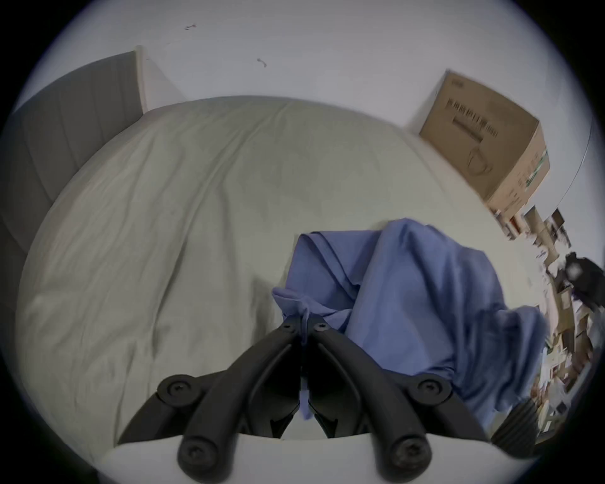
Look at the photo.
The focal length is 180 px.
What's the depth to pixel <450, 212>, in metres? 0.357 m
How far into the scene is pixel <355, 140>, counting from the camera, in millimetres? 445 mm
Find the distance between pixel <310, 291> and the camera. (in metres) 0.159 m
